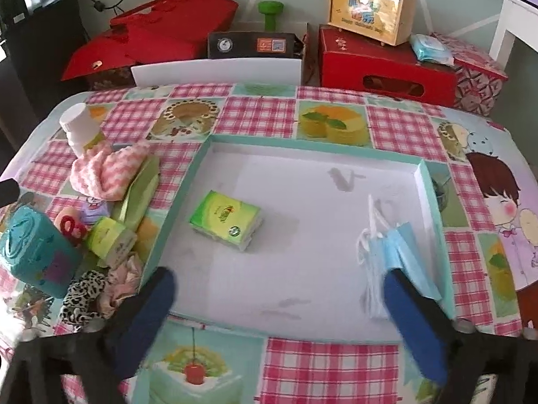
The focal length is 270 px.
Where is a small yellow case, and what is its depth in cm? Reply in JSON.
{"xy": [370, 7], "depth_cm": 50.1}
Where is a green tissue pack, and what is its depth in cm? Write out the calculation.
Pixel: (225, 218)
Edge pixels: (197, 206), (255, 231)
Apparent span = √((255 − 197)² + (231 − 206)²) = 63 px
Physical span ≈ 6.7 cm
Depth = focal length × physical span ÷ apparent span = 270 × 6.7 ÷ 63 = 28.7 cm
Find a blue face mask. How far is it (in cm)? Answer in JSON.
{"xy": [399, 260], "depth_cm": 23.6}
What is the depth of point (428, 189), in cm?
29.4
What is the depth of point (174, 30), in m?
0.487
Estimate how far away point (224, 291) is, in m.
0.245
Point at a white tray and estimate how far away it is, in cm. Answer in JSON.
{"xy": [315, 256], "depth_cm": 26.7}
